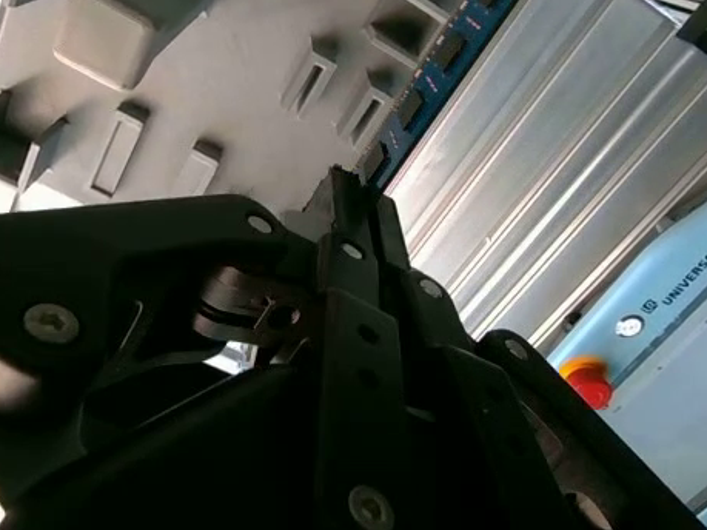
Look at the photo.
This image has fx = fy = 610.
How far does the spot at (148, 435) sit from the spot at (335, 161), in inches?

12 inches

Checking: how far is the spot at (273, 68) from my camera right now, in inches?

13 inches

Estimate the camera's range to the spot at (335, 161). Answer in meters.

0.36 meters

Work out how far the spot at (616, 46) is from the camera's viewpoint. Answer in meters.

0.34 meters

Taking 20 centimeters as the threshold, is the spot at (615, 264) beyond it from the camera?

yep

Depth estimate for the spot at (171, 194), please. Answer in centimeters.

36 centimeters

